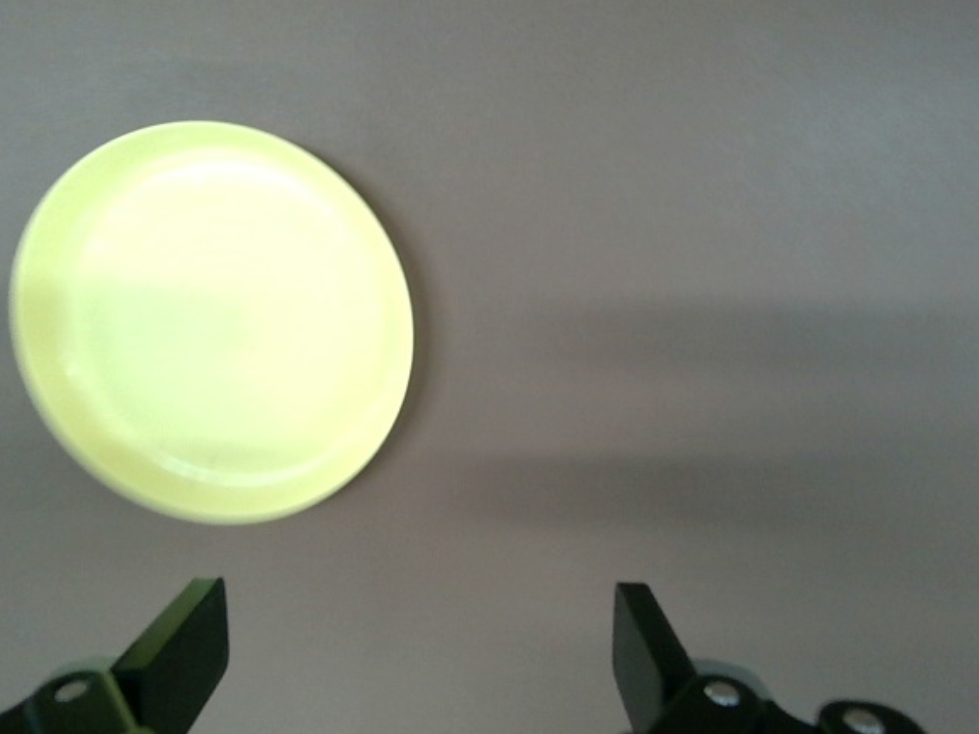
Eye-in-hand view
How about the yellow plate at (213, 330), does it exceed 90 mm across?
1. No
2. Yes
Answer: 2
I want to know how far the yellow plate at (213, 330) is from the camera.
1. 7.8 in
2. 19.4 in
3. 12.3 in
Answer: 3
